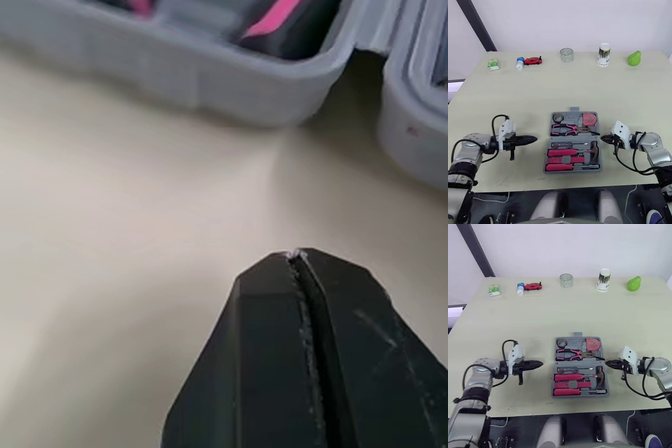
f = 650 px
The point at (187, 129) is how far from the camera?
It's about 151 mm away.

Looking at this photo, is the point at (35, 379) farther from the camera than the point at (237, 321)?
Yes

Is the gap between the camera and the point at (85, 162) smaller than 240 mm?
Yes

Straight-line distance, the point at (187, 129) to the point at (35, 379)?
~66 mm

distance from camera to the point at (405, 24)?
Approximately 142 mm.

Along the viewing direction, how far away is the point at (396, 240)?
About 138 mm.

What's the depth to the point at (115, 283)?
Around 127 mm.

